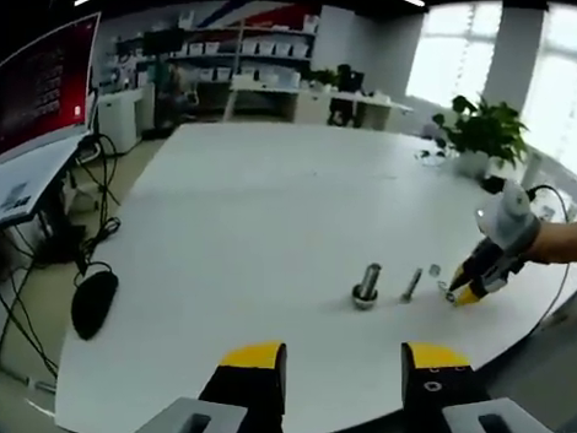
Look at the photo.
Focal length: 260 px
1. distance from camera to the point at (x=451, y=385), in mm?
60
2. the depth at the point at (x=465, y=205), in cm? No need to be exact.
64
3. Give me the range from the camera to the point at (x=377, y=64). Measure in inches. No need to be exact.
189
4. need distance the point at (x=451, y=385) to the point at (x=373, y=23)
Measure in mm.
6301
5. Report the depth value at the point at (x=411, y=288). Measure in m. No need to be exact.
0.33
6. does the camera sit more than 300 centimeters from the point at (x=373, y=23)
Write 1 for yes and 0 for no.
1
